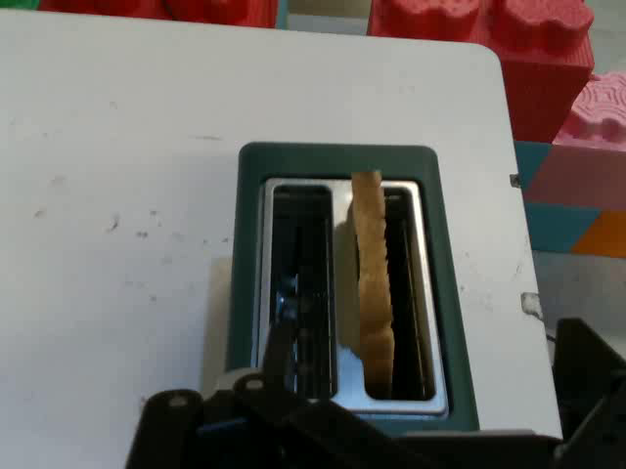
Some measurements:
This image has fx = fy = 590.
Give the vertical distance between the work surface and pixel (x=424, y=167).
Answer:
~159 millimetres.
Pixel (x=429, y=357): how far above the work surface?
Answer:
~155 millimetres.
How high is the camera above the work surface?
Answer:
~441 millimetres.
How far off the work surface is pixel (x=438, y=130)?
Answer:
~0 millimetres.
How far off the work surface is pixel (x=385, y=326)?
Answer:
~183 millimetres.
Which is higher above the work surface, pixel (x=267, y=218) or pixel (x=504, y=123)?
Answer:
Pixel (x=267, y=218).
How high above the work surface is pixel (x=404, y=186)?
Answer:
~159 millimetres.
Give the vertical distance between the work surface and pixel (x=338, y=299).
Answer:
~157 millimetres.
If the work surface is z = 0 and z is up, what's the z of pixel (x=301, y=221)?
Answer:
~122 millimetres.
